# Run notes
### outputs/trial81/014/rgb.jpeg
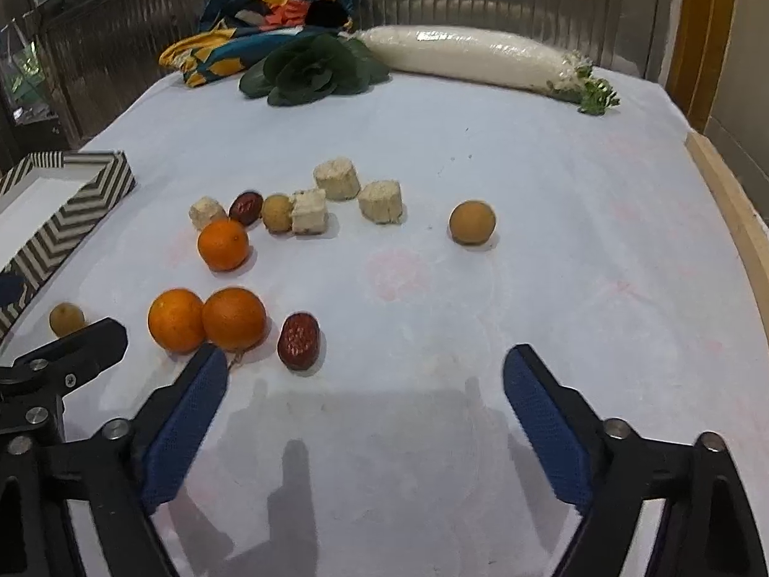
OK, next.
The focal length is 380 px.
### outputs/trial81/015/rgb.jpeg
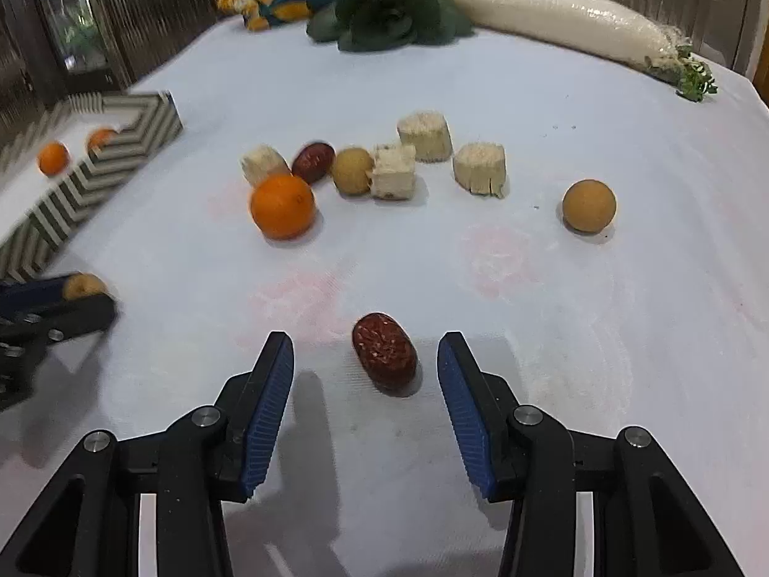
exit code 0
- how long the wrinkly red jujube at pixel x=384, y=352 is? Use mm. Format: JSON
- {"result_mm": 28}
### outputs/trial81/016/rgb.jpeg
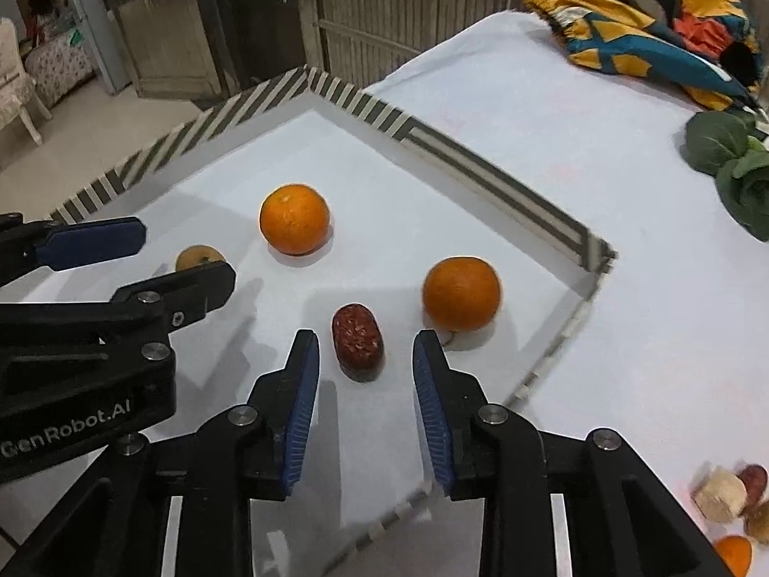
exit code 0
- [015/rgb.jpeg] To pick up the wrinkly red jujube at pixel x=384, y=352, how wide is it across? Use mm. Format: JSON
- {"result_mm": 19}
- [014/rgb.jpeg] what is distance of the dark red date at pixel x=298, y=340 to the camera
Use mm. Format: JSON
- {"result_mm": 171}
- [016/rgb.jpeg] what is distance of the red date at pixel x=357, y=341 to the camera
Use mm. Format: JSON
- {"result_mm": 143}
